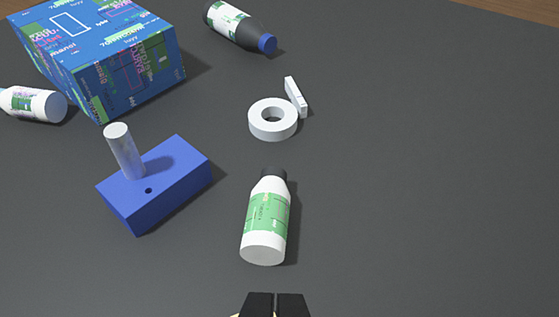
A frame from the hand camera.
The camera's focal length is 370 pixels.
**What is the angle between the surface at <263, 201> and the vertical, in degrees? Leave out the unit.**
78

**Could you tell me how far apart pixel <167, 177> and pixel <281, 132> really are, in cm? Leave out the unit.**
15.5

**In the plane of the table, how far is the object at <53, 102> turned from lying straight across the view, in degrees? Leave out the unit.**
12

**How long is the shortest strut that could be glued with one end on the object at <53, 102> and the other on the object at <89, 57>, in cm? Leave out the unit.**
0.9

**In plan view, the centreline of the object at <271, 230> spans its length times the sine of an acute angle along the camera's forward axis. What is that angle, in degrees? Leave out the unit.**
84

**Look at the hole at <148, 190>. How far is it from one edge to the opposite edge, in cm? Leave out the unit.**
0.8

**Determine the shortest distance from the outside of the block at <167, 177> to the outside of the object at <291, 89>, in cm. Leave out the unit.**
15.1

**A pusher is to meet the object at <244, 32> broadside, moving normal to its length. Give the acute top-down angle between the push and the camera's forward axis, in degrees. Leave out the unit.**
46

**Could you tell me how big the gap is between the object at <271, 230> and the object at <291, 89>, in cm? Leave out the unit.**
11.8

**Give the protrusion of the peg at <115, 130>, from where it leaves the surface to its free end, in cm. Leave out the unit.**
6.5

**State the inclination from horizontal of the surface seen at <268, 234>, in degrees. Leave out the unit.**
15

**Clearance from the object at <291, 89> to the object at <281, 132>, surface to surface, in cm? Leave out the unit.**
0.6

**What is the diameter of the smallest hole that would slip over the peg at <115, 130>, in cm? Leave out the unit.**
2.2

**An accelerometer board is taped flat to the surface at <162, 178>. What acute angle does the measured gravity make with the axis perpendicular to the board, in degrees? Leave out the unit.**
0

